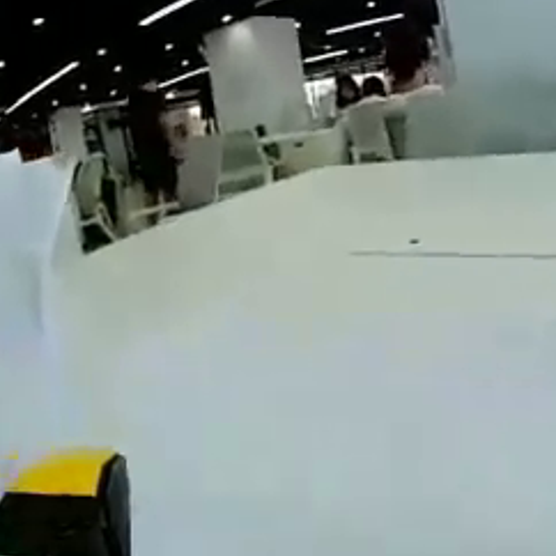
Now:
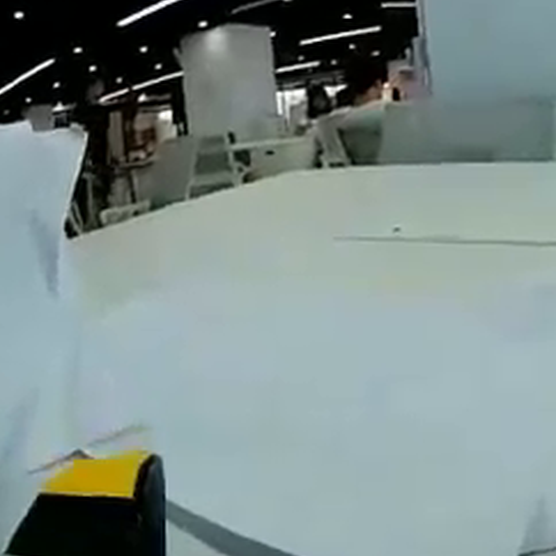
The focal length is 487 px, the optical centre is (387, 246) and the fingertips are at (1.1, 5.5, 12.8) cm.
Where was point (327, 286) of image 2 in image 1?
[327, 314]
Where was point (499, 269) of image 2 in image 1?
[516, 289]
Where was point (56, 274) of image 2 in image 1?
[40, 314]
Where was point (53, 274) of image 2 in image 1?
[39, 314]
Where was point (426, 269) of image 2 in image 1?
[436, 291]
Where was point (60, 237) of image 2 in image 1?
[45, 274]
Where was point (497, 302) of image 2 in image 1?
[510, 332]
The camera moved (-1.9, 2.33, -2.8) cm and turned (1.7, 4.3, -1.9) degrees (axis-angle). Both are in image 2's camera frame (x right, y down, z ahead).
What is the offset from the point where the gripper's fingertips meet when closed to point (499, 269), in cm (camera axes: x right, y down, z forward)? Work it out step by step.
Same point in image 1: (516, 289)
Lens distortion: small
Corrected for the turn = (516, 289) rotated by (-1.7, -4.3, 1.9) degrees = (476, 306)
Disparity in y = 306 − 269 = 37 px
Pixels from centre = 306 − 246 = 60 px
Depth = (focal length × move down − pixels from centre × move ahead) ÷ disparity = (487 × 2.33 − 60 × (-2.8)) ÷ 37 = (1134.71 − (-168)) ÷ 37 = 1302.71 ÷ 37 = 35.2 cm
Right of the camera ≈ 8.3 cm
Down from the camera ≈ 1.7 cm
From the fingertips = (right, down, depth) − fingertips = (8.3, 1.7, 35.2) − (1.1, 5.5, 12.8) = (7.2, -3.8, 22.4) cm
Is that point where the fingertips would close? no
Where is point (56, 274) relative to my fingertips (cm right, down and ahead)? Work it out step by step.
Same point in image 1: (40, 314)
Lens distortion: too large to triangulate
Estimated depth ≈ 23.3 cm
Right of the camera ≈ -19.1 cm
Down from the camera ≈ 1.6 cm
From the fingertips = (right, down, depth) − fingertips = (-19.1, 1.6, 23.3) − (1.1, 5.5, 12.8) = (-20.2, -3.9, 10.5) cm
Is that point where the fingertips would close? no
